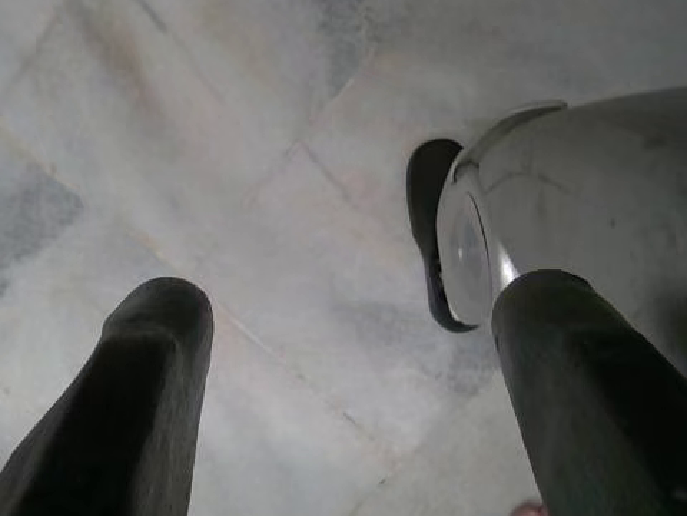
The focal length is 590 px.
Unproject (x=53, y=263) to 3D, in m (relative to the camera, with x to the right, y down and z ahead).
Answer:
(-0.309, 0.005, 0.609)

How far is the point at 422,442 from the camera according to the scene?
0.617 m

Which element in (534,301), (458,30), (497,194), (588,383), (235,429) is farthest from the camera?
(235,429)

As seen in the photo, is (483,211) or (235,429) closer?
(483,211)

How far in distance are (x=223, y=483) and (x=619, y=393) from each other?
63.5 centimetres

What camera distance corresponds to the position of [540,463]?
88 mm

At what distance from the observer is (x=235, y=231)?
0.592 metres

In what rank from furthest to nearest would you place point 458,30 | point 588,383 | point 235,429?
point 235,429 → point 458,30 → point 588,383

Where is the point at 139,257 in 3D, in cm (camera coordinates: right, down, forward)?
(-21.3, -0.1, 60.1)

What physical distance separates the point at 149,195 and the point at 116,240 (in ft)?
0.197

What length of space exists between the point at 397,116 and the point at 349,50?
76 millimetres

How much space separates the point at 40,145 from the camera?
0.588 meters

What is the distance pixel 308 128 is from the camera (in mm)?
574

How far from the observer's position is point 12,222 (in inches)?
23.79

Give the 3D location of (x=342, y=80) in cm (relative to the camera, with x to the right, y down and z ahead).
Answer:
(-0.1, -16.9, 56.6)

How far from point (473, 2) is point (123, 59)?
341mm

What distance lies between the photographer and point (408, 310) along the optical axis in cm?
59.8

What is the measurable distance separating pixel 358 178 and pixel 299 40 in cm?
14.2

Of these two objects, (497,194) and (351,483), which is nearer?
(497,194)

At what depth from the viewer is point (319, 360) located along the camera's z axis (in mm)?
610

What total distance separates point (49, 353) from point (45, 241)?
0.124m

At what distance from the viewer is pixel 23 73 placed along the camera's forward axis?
0.579 meters
